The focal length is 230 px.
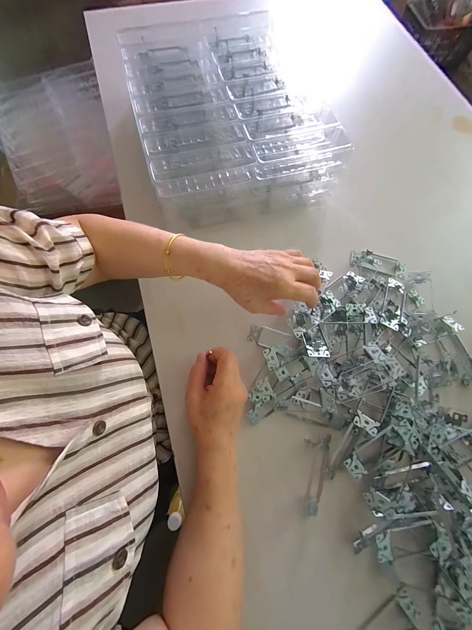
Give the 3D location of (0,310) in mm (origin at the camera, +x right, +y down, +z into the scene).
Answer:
(-188, -3, 187)

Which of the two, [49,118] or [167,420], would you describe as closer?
[167,420]

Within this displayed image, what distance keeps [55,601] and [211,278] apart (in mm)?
302

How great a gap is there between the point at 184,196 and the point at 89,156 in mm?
478

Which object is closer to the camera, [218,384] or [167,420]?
[218,384]

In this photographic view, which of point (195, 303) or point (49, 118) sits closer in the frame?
point (195, 303)

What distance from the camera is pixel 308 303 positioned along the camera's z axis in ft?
1.098

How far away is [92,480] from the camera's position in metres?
0.212

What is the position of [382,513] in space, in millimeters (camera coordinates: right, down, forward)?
(193, 262, 309)

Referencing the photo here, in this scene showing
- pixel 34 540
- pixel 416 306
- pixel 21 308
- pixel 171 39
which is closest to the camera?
pixel 34 540

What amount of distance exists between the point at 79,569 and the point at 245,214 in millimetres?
503

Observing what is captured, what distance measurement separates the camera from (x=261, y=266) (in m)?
0.305

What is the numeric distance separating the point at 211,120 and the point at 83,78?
2.109 ft

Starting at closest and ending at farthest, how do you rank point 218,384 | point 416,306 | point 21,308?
point 21,308
point 218,384
point 416,306

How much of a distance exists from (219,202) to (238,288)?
0.203 m

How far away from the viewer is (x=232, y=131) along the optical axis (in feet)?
1.414

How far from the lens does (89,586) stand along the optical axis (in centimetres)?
17.8

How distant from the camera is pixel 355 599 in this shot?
0.999 feet

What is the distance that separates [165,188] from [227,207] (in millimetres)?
114

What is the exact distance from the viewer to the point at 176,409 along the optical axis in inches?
15.54

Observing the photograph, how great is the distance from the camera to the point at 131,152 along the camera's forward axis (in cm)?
49.0

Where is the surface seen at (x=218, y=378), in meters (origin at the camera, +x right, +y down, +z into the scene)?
(-0.023, 0.085, 0.314)

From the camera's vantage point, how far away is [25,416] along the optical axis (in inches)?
7.15
